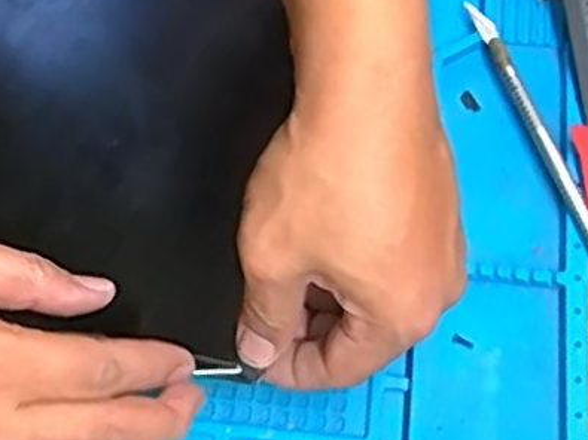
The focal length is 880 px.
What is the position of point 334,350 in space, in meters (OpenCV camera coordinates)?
(0.016, 0.050, 0.346)

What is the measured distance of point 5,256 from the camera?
0.34 meters

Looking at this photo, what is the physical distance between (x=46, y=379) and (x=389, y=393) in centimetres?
15.3

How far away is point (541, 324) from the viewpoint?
1.291ft

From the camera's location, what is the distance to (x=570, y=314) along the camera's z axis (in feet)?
1.29

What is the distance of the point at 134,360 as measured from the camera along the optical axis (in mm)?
333

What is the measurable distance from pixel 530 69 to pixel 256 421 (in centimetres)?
22.0

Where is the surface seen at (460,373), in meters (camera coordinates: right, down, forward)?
(0.074, 0.068, 0.395)

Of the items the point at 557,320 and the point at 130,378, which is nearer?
the point at 130,378

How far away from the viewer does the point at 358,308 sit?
0.32 metres

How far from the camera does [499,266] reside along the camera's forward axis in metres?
0.40

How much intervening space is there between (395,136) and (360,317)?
0.07 metres

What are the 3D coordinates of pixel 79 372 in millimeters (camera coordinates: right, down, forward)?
(-75, 53, 311)

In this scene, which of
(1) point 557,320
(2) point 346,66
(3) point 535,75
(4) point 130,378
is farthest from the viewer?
(3) point 535,75

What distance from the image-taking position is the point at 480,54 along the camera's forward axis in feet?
1.43

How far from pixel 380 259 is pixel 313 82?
0.07 metres

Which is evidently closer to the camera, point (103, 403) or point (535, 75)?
point (103, 403)

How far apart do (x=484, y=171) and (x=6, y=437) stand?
0.803 ft

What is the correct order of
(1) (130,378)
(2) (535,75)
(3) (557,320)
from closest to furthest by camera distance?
(1) (130,378)
(3) (557,320)
(2) (535,75)

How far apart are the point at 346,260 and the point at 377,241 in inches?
0.51

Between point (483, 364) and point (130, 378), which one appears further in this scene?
point (483, 364)

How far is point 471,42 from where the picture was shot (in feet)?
1.44

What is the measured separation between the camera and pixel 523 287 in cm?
39.8
